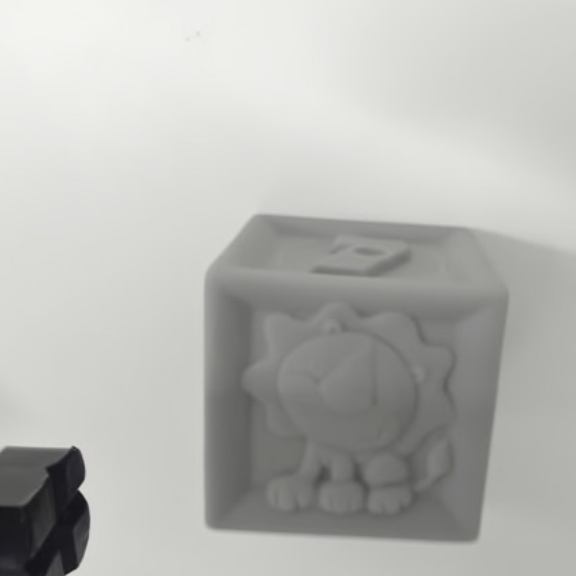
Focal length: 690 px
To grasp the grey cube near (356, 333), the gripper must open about 5.4 cm.
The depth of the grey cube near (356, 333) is 12.8 cm.
